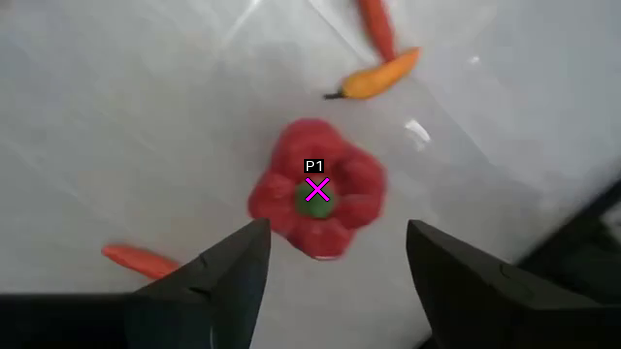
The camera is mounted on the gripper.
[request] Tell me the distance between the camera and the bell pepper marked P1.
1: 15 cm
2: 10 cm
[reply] 1
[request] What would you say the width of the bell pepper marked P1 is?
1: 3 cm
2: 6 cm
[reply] 2
